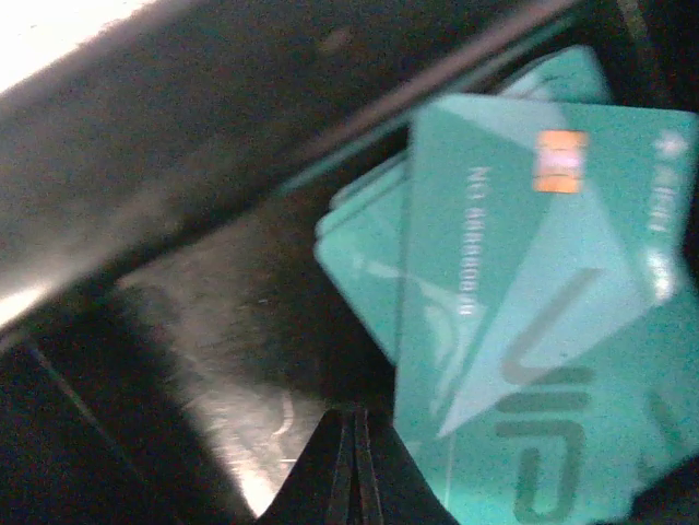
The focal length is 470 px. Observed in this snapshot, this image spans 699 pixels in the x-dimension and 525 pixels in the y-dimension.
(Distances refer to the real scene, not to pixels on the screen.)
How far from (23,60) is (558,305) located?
11.8 cm

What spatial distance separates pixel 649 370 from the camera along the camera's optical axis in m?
0.106

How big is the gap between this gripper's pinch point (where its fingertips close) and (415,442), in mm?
14

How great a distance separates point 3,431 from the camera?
93 mm

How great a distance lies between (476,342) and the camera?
0.099 metres

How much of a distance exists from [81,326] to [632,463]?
13.0cm

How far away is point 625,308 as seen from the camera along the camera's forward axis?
102 millimetres

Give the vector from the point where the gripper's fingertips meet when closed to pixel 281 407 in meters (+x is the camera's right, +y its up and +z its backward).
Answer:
(-0.018, 0.001, -0.013)

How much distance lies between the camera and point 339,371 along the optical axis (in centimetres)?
10.7

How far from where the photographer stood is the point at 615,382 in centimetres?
10.5

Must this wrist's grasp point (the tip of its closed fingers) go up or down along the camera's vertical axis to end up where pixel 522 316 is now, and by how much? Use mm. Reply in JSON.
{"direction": "up", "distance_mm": 23}

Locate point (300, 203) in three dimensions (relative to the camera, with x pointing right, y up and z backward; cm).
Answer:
(-1.0, 1.2, -9.9)

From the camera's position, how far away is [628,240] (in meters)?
0.098

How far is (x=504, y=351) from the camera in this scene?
3.94 inches

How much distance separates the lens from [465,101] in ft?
0.294

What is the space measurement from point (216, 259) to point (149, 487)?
5.6cm

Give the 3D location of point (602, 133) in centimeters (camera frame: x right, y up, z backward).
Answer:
(5.1, 2.6, -9.3)

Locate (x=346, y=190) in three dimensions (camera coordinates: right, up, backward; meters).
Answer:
(-0.001, 0.015, -0.099)

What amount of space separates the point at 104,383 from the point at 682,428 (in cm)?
13.5

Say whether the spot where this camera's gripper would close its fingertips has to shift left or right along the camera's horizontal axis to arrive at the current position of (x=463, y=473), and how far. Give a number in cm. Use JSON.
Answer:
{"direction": "right", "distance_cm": 2.3}

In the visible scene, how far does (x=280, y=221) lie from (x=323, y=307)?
0.070 feet

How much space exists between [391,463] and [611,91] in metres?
0.088
